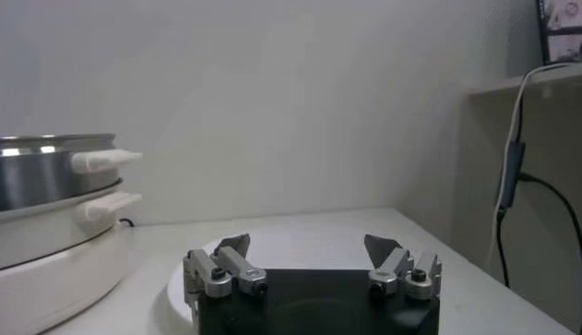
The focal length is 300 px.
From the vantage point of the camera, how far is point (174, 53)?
0.679 m

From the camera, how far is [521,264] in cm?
81.2

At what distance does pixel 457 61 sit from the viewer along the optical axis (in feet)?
2.391

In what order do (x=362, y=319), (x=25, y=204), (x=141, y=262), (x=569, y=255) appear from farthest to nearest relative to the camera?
(x=569, y=255) > (x=141, y=262) > (x=25, y=204) > (x=362, y=319)

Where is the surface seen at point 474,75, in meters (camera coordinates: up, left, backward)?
(0.228, -0.454, -0.738)

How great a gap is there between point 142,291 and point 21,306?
135 mm

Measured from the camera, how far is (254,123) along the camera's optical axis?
0.711 metres

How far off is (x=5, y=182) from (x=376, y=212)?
25.79 inches

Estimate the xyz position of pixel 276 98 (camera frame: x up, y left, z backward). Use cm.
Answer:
(16.1, 3.4, -70.7)

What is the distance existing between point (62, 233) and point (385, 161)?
2.125 feet

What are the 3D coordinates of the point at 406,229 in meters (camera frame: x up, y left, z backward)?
(-0.124, -0.232, -0.604)

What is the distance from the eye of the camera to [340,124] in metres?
0.727

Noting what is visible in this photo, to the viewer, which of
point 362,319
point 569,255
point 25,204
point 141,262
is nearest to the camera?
point 362,319

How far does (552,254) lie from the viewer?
79.8 centimetres

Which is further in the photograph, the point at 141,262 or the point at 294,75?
the point at 294,75

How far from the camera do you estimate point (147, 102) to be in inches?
27.20

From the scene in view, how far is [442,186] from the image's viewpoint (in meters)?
0.772

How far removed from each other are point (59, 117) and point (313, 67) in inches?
23.25

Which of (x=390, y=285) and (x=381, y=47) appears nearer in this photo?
(x=390, y=285)

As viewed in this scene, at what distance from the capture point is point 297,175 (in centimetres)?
73.7

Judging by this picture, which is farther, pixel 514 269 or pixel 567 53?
pixel 514 269

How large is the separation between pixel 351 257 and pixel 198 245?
291mm

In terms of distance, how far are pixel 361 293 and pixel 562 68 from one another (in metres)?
0.628
